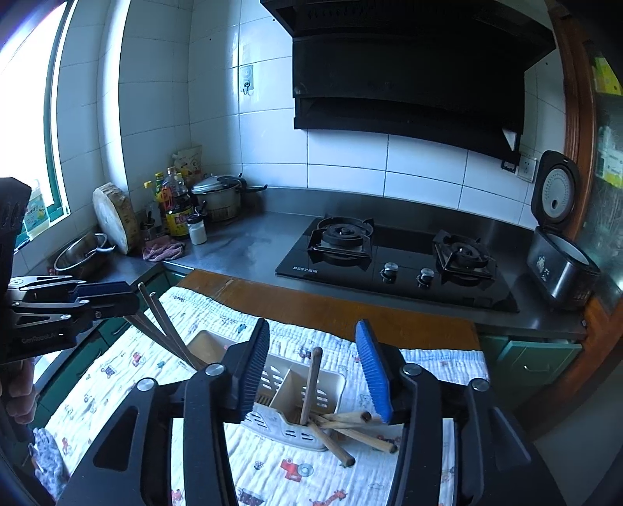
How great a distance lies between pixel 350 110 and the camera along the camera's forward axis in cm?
73.5

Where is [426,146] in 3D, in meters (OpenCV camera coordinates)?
(0.445, -0.455, 0.764)

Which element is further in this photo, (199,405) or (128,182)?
(128,182)

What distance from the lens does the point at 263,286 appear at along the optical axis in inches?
23.84

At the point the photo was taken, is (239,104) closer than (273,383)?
No

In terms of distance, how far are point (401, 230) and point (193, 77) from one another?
1279mm

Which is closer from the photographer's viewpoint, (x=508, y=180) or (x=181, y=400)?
(x=181, y=400)

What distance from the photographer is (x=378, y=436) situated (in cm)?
28.0

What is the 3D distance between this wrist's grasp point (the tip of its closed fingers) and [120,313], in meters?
0.14

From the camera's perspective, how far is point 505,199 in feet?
2.41

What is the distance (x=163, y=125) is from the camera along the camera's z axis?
0.84 meters

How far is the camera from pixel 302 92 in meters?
0.71

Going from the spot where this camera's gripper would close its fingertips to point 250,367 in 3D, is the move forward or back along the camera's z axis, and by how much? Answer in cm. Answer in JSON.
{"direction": "back", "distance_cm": 4.1}

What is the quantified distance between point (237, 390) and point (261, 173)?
1.09 metres

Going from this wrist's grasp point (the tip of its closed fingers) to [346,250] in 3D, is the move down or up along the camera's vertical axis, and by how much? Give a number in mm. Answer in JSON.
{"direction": "up", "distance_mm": 82}

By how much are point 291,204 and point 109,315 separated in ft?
3.17

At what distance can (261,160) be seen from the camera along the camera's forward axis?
1.00 m

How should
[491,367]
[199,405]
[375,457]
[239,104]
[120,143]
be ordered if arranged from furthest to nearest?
1. [239,104]
2. [120,143]
3. [491,367]
4. [375,457]
5. [199,405]

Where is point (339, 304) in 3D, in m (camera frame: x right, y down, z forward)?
(0.068, 0.092, 0.548)

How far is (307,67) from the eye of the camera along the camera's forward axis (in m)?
0.65

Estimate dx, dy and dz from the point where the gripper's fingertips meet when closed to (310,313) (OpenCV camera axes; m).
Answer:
(0.000, 0.071, 0.395)

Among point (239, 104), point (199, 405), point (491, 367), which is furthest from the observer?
point (239, 104)

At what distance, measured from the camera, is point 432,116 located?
25.58 inches

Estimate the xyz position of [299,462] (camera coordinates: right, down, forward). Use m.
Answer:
(-0.015, 0.273, 0.250)

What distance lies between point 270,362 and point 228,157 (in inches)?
41.66

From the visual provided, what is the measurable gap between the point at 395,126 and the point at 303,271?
60.9cm

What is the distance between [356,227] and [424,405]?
787 mm
